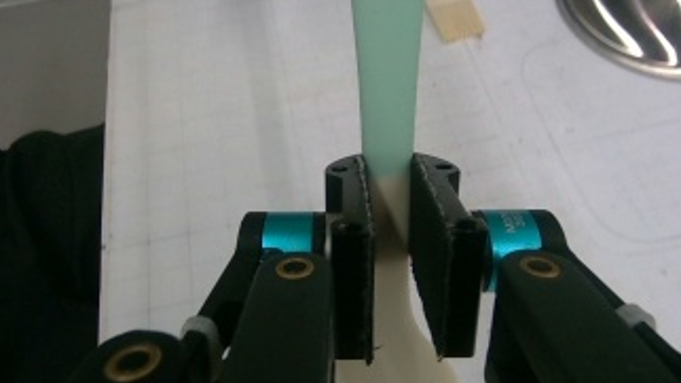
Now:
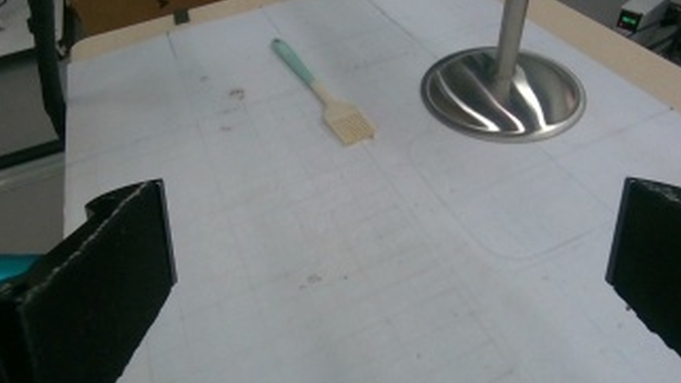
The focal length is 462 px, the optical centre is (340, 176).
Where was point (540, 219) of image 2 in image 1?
[674, 192]
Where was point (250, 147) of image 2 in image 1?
[327, 22]
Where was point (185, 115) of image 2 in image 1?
out of view
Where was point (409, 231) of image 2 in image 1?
[504, 174]
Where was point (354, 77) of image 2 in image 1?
out of view
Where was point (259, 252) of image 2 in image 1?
[322, 164]
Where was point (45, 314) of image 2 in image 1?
on the gripper
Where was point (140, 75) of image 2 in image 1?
out of view
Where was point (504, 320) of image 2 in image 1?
hidden
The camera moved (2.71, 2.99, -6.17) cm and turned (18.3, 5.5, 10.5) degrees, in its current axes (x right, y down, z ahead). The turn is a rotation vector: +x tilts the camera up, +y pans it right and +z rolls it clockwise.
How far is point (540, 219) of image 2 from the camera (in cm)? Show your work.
In image 1: (674, 192)
Lens distortion: small
Without the rotation = (674, 192) rotated by (-18.3, -5.5, -10.5) degrees = (633, 282)
Shift in x = 633 - 540 = 93 px
Pixels from centre = 633 - 340 = 293 px
Depth = (focal length * move right - pixels from centre * move ahead) / shift = (462 * 2.71 - 293 * (-6.17)) / 93 = (1252.02 - (-1807.81)) / 93 = 3059.83 / 93 = 32.9 cm
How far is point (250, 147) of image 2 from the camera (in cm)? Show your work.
In image 1: (327, 22)
Lens distortion: small
Without the rotation = (327, 22) rotated by (-18.3, -5.5, -10.5) degrees = (270, 182)
Shift in y = 182 - 147 = 35 px
Pixels from centre = 182 - 176 = 6 px
Depth = (focal length * move down - pixels from centre * move ahead) / shift = (462 * 2.99 - 6 * (-6.17)) / 35 = (1381.38 - (-37.02)) / 35 = 1418.4 / 35 = 40.5 cm
